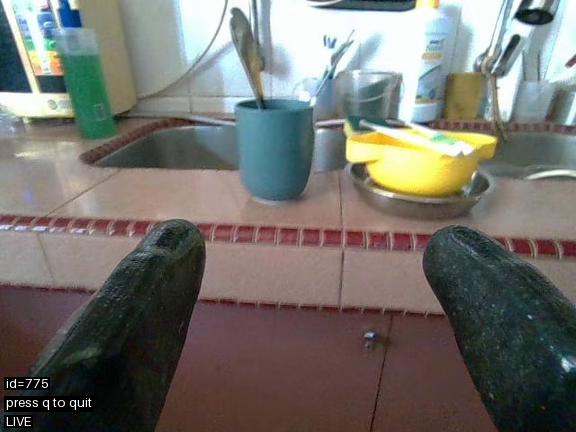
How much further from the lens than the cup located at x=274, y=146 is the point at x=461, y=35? 0.390 m
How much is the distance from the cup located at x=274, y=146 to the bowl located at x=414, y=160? 0.125 m
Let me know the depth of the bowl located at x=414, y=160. 0.315 m
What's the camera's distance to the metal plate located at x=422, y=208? 0.323 m
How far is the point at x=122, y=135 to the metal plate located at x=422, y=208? 0.542 m
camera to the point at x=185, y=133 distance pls 0.751 m
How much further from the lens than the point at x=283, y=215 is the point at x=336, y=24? 0.389 m
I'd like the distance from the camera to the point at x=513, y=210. 0.349 m
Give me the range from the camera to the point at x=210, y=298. 0.347 m
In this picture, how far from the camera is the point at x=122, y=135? 0.642 m
